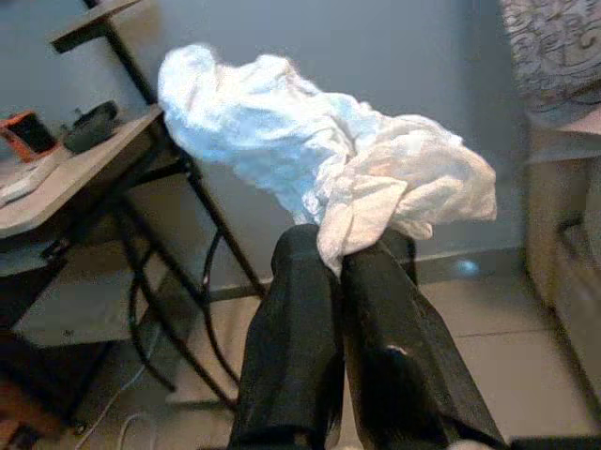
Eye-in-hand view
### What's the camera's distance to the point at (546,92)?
20.5 inches

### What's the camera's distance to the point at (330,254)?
2.9 inches

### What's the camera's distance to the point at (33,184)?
24.3 inches

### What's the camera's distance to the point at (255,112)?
4.4 inches

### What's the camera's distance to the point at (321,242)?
3.0 inches

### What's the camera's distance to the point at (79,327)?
36.7 inches

